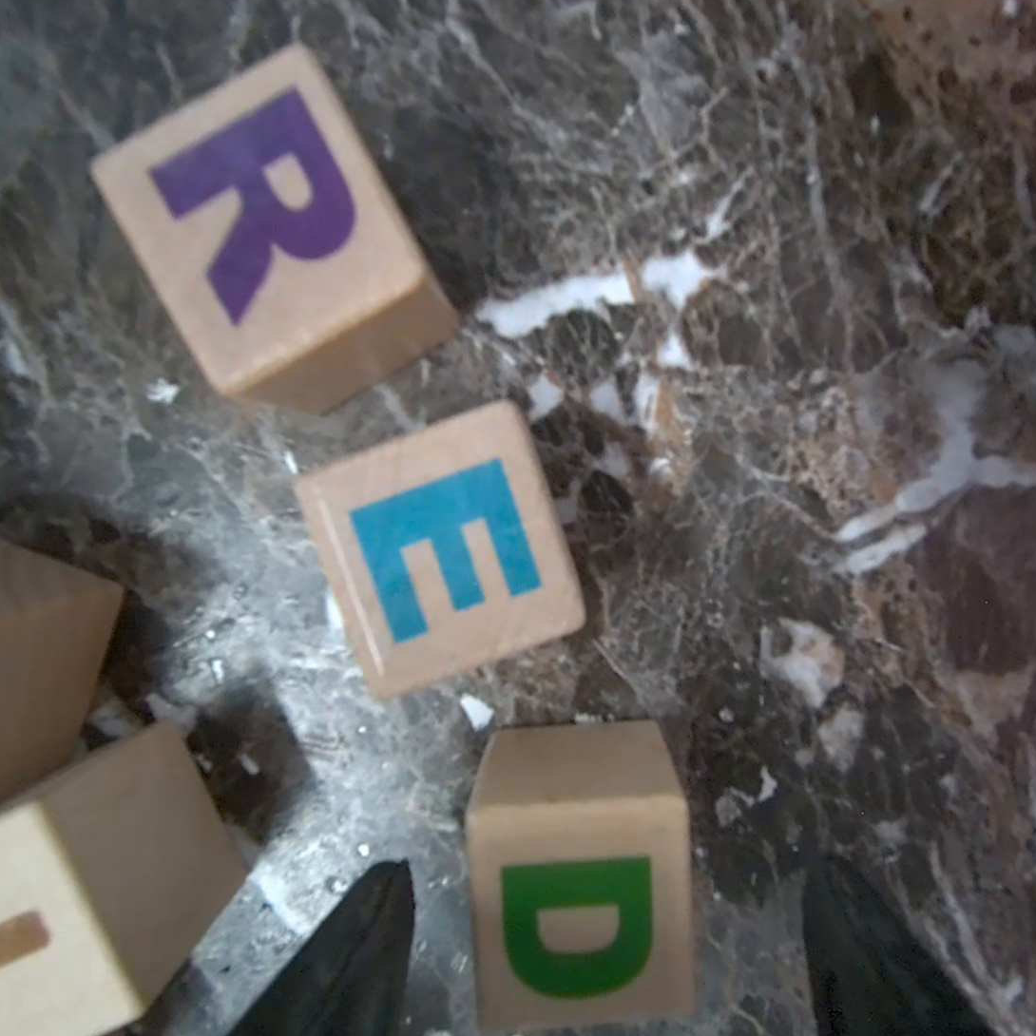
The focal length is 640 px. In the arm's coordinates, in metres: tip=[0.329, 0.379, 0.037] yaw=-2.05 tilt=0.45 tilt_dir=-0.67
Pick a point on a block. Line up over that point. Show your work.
Block: at (248, 198)
Going straight down, the gripper lands at: (601, 894)
Error right in the picture ≈ -0.044 m
Error up in the picture ≈ 0.087 m
Picture right, in the arm's axes = (cos(yaw), sin(yaw)) = (cos(-2.05), sin(-2.05)) = (-0.461, -0.887)
Picture up, in the arm's axes = (-sin(yaw), cos(yaw)) = (0.887, -0.461)
Move = error right × picture right + error up × picture up = -0.044 × (-0.461, -0.887) + 0.087 × (0.887, -0.461) = (0.097, -0.001) m
Target = tip + move = (0.329, 0.379) + (0.097, -0.001) = (0.426, 0.378) m
Length of the move = √(0.097² + (-0.001)²) = 0.097 m
Already lined up (within 0.02 m)? 0.097 ≥ 0.02, so no
